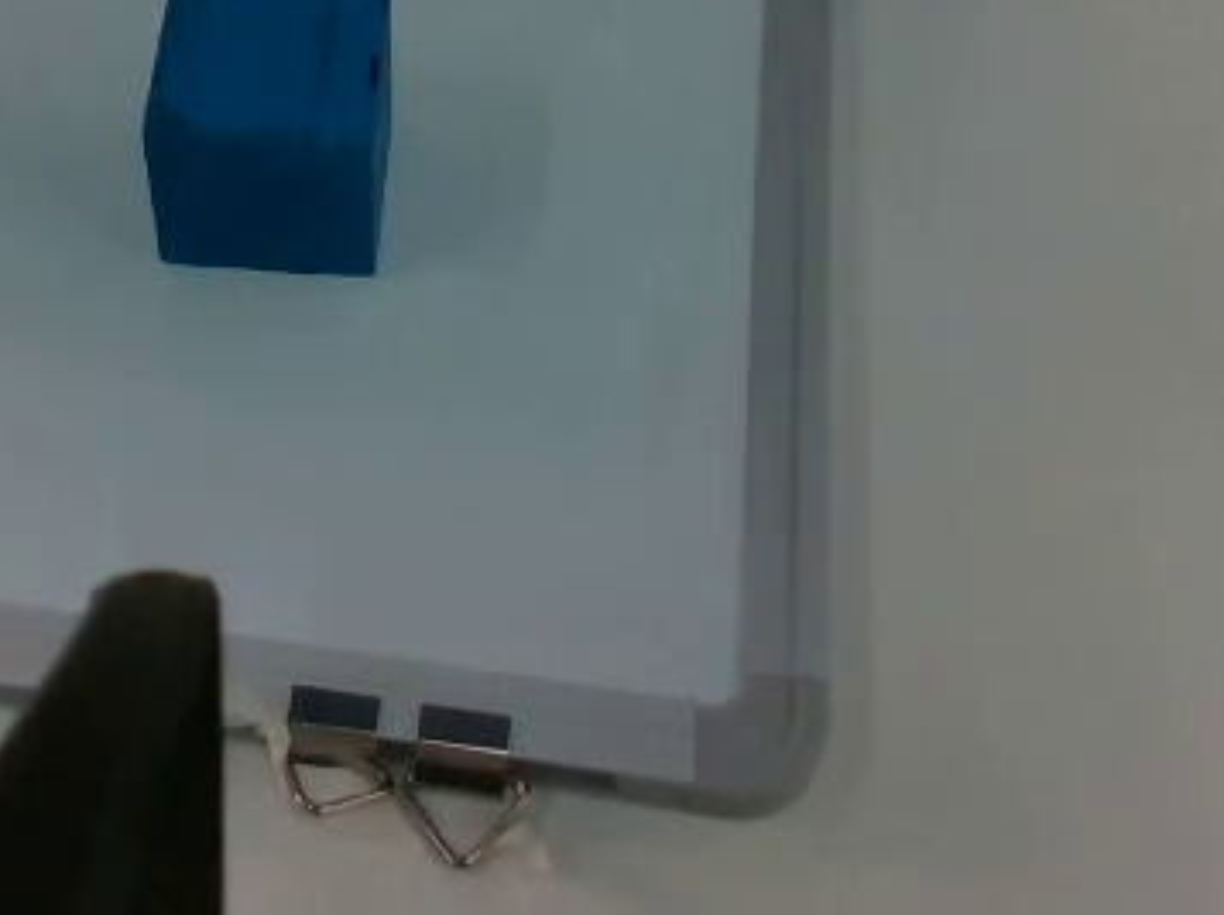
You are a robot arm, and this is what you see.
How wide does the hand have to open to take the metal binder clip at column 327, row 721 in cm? Roughly 1.9 centimeters
